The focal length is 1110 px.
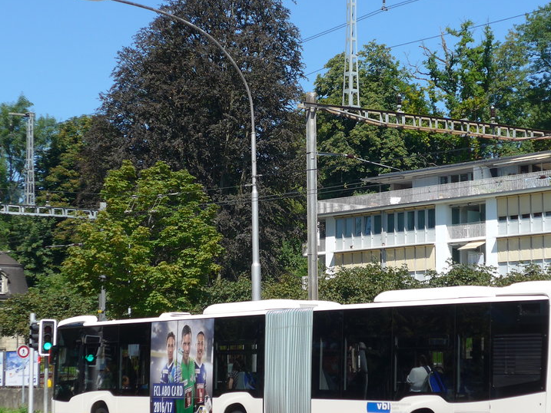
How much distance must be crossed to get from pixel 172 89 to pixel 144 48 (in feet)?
14.1

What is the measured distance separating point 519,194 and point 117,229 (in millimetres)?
33255

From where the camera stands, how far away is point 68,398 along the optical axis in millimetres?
27524

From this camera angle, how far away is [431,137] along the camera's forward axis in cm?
7961

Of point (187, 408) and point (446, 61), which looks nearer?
point (187, 408)

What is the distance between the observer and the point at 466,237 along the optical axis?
70.7 metres

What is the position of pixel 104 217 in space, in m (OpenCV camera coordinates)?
(-6.49, 0.43, 42.52)

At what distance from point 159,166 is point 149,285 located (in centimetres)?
526

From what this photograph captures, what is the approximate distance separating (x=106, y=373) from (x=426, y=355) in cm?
1031

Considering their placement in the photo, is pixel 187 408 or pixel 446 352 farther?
pixel 187 408

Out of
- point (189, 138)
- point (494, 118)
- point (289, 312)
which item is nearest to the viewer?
point (289, 312)

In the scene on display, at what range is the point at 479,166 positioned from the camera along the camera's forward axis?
235 ft

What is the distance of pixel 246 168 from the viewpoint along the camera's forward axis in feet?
178

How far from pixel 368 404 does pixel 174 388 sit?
6192 millimetres

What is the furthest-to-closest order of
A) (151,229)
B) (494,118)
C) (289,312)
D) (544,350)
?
(494,118) → (151,229) → (289,312) → (544,350)

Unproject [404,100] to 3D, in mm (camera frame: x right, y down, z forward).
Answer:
(8774, -7181, 75432)

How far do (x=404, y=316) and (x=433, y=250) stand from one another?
54.9 m

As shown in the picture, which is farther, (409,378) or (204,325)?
(204,325)

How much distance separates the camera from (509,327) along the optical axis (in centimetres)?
1699

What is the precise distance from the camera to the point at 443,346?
18.0 meters

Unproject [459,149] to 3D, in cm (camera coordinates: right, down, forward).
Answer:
(1310, -409, 7897)

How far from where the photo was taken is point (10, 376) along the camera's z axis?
51366mm

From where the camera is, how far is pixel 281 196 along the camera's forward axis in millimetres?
53451
